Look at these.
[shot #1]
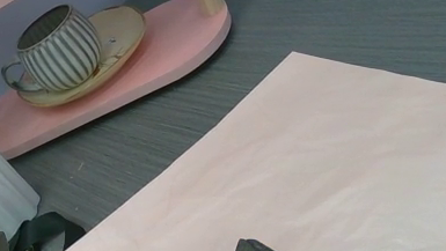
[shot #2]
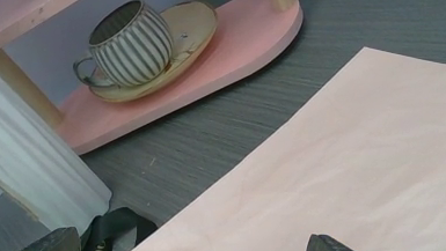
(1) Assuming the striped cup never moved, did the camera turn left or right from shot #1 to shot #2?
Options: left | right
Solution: left
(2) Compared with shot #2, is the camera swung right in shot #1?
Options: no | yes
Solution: yes
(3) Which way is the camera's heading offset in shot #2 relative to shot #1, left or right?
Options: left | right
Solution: left
